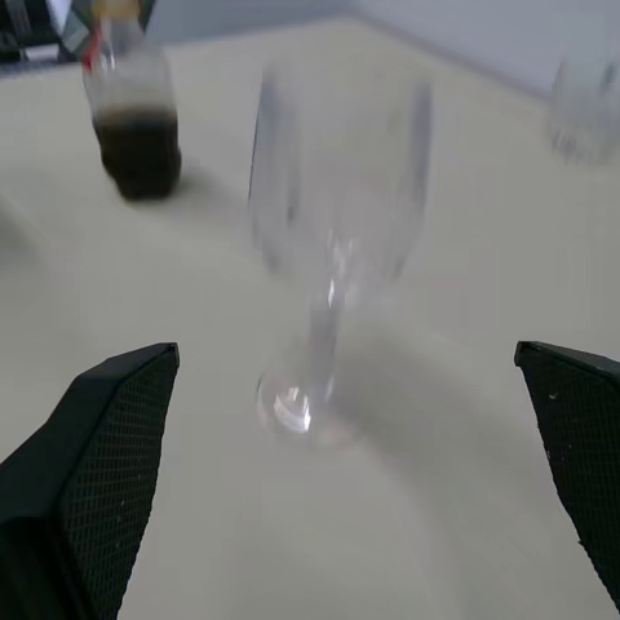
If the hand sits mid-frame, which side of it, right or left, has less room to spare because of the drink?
Left
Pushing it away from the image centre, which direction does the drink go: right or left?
Left
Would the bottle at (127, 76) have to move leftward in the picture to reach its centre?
No
